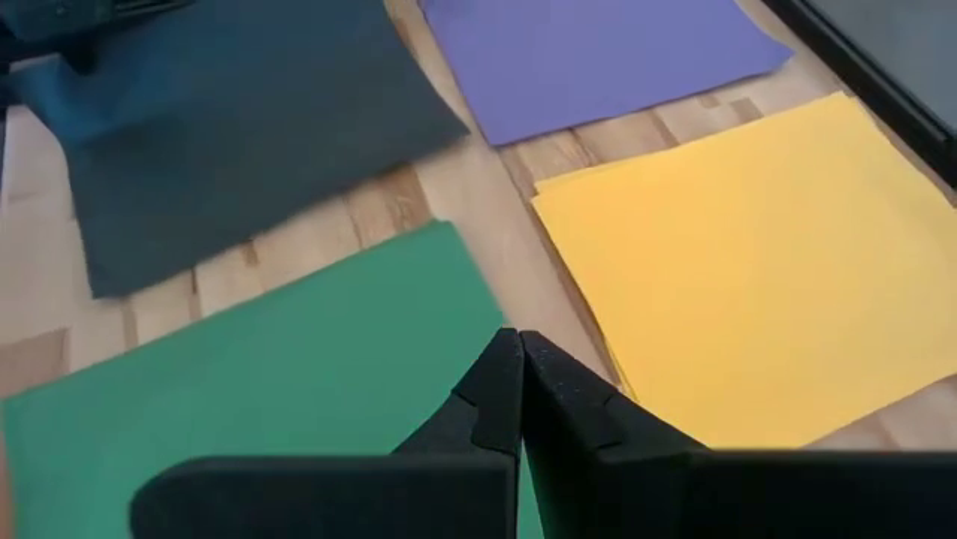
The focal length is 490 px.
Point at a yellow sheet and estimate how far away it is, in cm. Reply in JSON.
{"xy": [748, 270], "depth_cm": 35.8}
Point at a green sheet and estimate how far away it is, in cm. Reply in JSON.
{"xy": [284, 373], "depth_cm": 31.9}
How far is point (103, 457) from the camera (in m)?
0.295
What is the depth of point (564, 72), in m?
0.448
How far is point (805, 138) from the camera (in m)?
0.416
